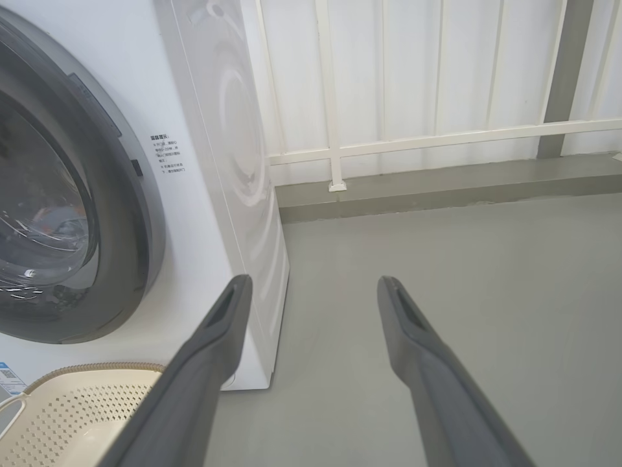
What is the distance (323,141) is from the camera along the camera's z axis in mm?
1411

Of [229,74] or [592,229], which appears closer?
[229,74]

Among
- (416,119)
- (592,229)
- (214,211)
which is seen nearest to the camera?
(214,211)

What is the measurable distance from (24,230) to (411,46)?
131.6cm

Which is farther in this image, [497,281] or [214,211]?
[497,281]

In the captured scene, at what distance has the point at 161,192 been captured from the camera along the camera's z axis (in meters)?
0.427

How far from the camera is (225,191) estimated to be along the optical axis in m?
0.495

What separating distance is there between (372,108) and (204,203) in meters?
1.104

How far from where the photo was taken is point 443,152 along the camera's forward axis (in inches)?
56.56

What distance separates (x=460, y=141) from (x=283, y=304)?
3.334 feet

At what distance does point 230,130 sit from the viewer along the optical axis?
549 millimetres

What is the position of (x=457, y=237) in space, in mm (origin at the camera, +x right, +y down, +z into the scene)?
(493, 12, 1087)

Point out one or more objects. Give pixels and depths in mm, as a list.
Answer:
- white railing [444, 140]: 1344 mm

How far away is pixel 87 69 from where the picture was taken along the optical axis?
362 mm

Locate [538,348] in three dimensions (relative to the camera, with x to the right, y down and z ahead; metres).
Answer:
(0.468, 0.237, 0.640)

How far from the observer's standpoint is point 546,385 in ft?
1.844

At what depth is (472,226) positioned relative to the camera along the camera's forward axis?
1.141 m

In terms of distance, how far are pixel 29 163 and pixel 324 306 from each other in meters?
0.671
